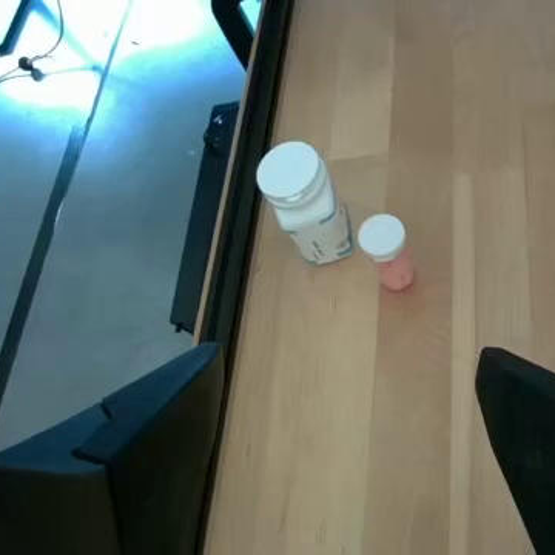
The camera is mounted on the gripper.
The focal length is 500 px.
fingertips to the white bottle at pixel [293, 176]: 198 mm
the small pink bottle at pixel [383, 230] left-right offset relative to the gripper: 32 mm to the right
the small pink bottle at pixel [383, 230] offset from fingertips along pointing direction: 178 mm
